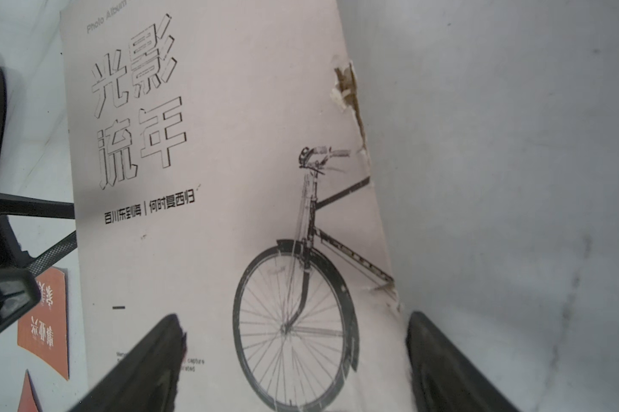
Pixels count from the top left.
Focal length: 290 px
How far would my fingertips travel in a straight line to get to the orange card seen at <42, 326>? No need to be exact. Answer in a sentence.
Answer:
I'd put it at 38 cm.
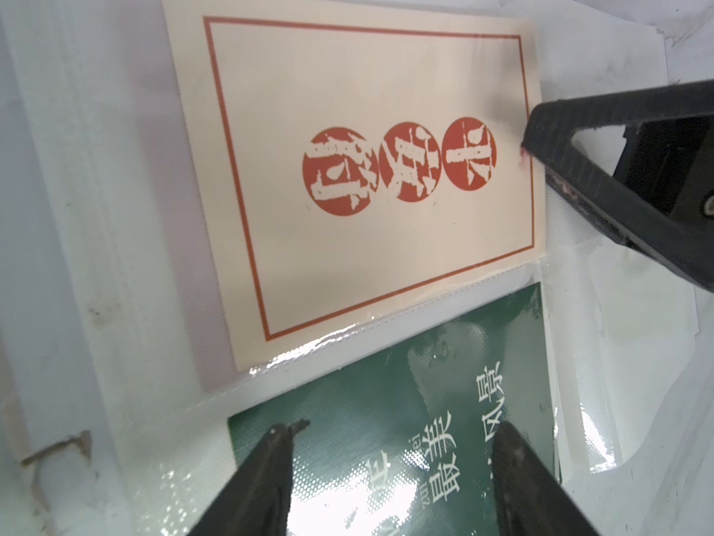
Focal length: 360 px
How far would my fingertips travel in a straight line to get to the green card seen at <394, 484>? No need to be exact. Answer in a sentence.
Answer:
I'd put it at 6 cm.
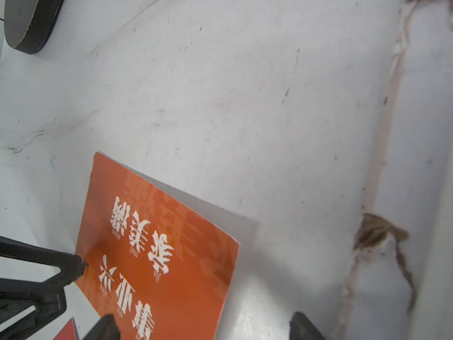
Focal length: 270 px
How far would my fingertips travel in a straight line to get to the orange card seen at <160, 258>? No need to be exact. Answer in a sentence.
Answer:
I'd put it at 6 cm.
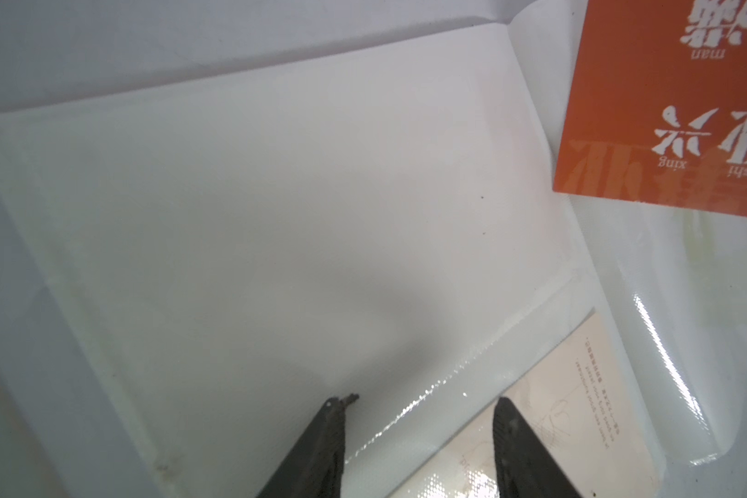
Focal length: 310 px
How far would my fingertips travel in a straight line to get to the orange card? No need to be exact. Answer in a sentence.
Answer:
I'd put it at 15 cm.
